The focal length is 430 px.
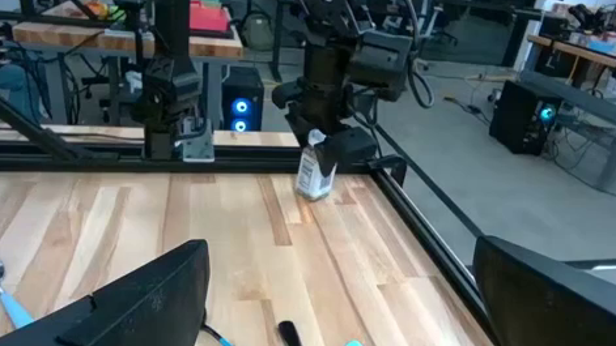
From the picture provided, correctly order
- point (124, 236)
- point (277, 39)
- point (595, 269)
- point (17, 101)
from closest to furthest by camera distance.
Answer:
point (124, 236)
point (17, 101)
point (595, 269)
point (277, 39)

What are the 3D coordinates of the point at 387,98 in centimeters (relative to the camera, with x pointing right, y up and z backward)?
(9.8, 9.2, -53.0)

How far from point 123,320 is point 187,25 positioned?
0.61 meters

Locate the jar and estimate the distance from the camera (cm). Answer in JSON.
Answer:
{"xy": [314, 173], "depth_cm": 64.8}

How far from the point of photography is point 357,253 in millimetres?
565

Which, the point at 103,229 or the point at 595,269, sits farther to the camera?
the point at 595,269

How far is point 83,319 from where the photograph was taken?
0.216ft

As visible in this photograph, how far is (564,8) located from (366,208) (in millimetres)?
3842

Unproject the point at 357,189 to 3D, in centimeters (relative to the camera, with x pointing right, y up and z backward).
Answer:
(8.4, -2.9, -72.6)

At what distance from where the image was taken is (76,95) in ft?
5.67

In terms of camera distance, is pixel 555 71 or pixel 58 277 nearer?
pixel 58 277

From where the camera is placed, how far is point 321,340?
42.7 centimetres

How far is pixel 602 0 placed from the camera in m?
3.79

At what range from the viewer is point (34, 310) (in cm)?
41.7

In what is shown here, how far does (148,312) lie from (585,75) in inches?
163.50

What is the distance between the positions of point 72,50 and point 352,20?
1.44 m

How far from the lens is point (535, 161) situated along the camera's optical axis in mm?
3345

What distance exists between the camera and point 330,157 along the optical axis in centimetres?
60.6
